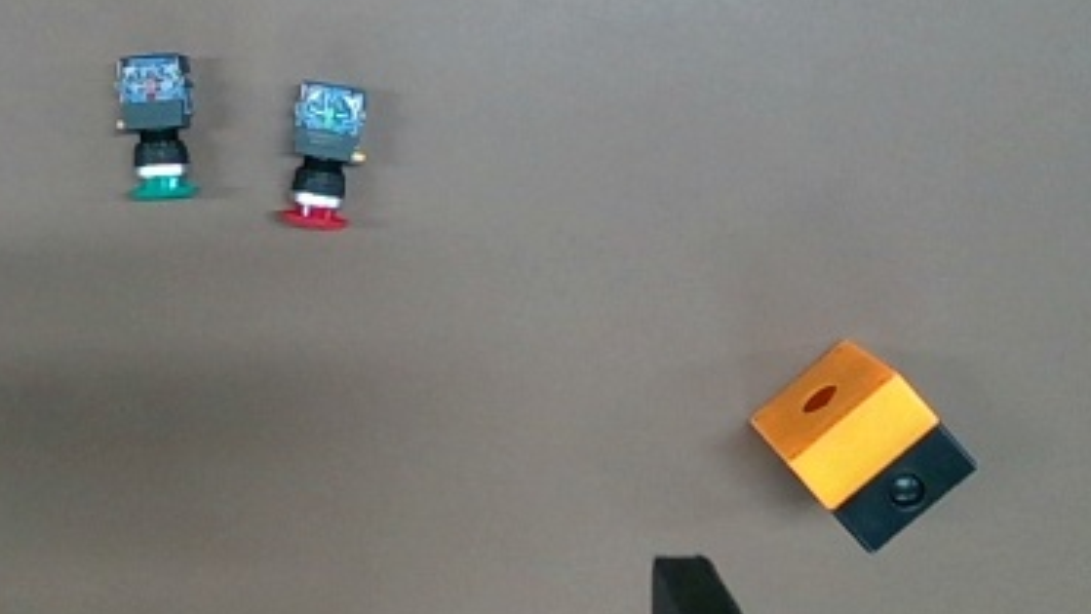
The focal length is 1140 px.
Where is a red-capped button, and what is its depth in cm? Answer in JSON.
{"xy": [323, 150], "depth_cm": 60.8}
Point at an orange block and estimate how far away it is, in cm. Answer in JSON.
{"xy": [858, 442], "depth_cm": 56.3}
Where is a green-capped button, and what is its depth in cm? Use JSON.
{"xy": [159, 121], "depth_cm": 60.9}
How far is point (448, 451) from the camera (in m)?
0.649
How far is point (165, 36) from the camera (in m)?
0.631
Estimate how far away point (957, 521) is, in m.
0.643
